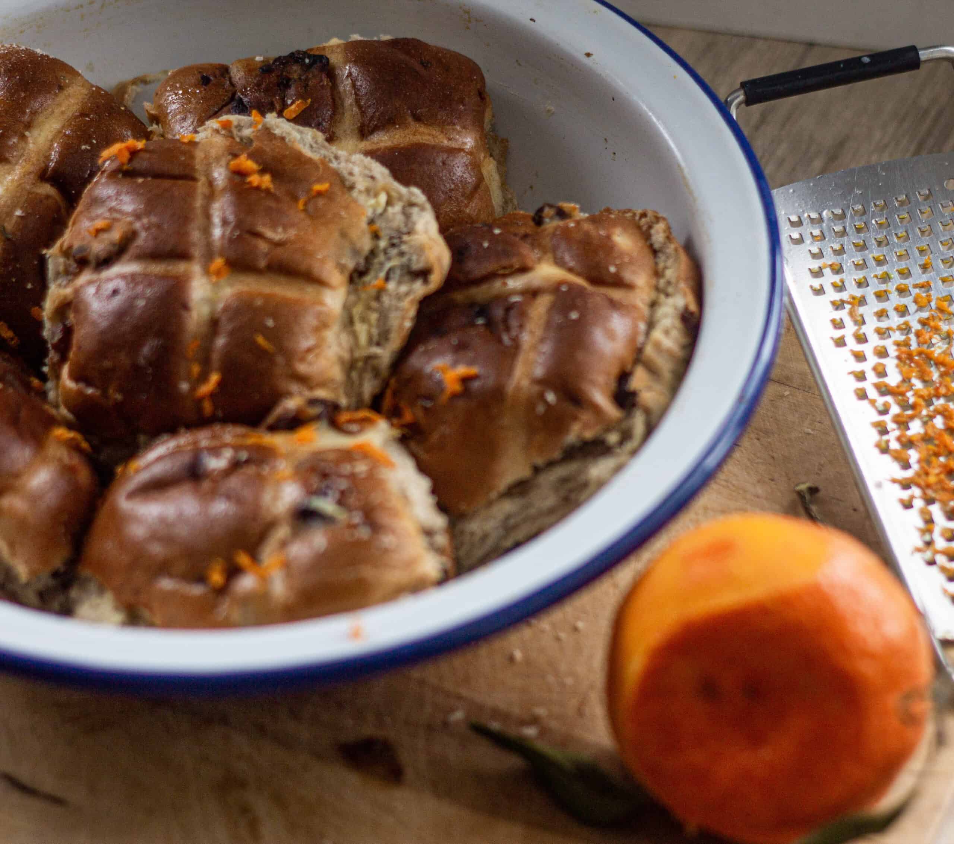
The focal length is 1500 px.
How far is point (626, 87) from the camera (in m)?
0.420
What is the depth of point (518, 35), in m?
0.446
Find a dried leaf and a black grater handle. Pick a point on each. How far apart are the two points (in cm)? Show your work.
Dried leaf: pixel (573, 781), depth ≈ 34.1 cm
Black grater handle: pixel (830, 74), depth ≈ 43.1 cm
Gap in the image plane ≈ 19.8 cm
Depth gap = 43.1 − 34.1 = 9.0 cm
Straight-line distance = √(gap in the image plane² + depth gap²) = √(19.8² + 9.0²) = 21.7 cm
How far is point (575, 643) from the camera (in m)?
0.369
